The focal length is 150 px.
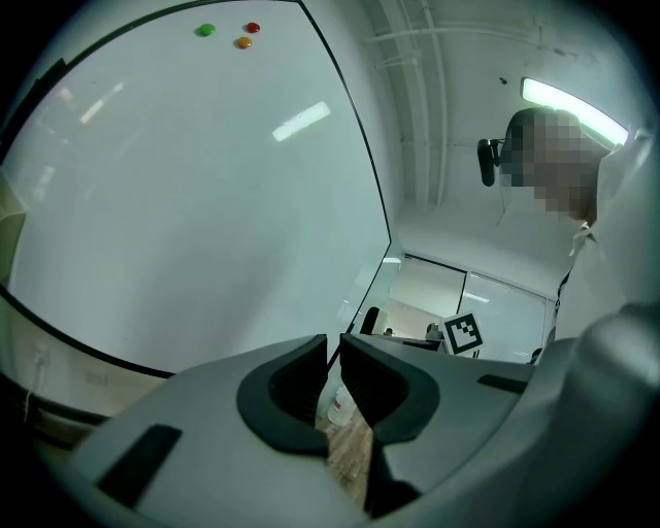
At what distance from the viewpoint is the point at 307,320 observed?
1.663ft

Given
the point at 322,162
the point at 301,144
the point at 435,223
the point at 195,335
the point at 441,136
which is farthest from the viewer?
the point at 435,223

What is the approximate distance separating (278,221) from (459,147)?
243.0 cm

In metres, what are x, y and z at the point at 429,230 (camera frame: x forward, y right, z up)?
(2.101, 1.472, 0.448)

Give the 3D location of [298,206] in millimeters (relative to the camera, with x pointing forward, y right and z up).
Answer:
(362, -80, 130)

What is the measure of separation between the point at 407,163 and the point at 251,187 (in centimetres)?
245.5

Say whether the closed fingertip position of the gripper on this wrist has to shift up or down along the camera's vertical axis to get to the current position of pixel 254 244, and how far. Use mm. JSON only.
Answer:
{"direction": "up", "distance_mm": 85}

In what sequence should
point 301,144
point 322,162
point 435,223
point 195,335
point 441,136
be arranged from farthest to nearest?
1. point 435,223
2. point 441,136
3. point 322,162
4. point 301,144
5. point 195,335

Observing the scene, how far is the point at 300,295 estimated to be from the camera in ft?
1.467

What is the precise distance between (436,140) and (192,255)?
249.0cm

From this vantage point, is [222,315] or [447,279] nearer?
[222,315]

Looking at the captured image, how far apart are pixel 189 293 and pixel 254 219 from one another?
0.186 m

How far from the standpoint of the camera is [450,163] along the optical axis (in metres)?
1.620

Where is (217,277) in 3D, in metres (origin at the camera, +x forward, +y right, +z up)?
(0.255, -0.217, -0.034)

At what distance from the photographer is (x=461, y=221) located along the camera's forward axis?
6.281ft

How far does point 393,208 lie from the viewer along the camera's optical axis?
206.0 centimetres

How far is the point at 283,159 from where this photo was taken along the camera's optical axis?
294 mm

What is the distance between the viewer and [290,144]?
294 mm

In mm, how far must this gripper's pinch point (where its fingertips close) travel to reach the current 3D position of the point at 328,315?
521

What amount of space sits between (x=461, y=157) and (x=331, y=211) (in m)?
2.309

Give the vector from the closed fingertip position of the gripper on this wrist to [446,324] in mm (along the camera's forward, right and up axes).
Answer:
(89, 169, -46)

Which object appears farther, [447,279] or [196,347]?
[447,279]

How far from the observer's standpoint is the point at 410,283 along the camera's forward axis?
78.68 inches

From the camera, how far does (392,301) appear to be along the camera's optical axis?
209.2 centimetres

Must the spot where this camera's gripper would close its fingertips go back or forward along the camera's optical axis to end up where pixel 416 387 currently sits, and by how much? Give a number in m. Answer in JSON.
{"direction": "back", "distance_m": 0.065}

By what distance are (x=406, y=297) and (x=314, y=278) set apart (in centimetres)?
189.2
